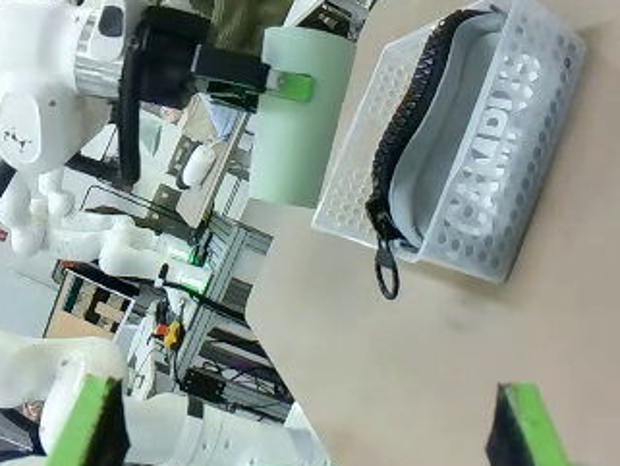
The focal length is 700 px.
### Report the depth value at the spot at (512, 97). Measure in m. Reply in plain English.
About 0.465m from the camera.

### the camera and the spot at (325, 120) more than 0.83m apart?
no

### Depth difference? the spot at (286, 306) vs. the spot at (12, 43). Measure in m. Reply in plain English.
Around 0.358m deeper.

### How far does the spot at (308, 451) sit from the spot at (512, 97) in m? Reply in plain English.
Straight line: 0.675m.

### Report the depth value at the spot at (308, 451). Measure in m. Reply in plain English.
It's roughly 0.984m from the lens.

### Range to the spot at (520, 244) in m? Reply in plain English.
0.477m or so.

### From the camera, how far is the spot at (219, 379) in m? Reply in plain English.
Roughly 2.381m from the viewpoint.

